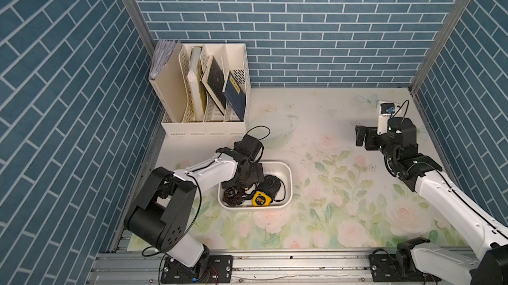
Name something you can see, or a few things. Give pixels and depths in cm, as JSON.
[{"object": "dark blue book", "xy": [235, 94], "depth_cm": 108.1}, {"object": "stack of papers", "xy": [164, 49], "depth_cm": 94.4}, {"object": "black cover book", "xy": [213, 80], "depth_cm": 100.9}]
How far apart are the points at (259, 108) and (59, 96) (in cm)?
68.2
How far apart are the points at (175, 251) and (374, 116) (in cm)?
90.8
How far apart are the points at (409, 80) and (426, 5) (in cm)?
38.9
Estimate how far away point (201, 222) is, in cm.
84.0
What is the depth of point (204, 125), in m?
1.011
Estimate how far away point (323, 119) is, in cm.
112.7
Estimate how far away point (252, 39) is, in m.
1.065
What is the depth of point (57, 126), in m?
0.634
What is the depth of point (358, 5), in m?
0.953
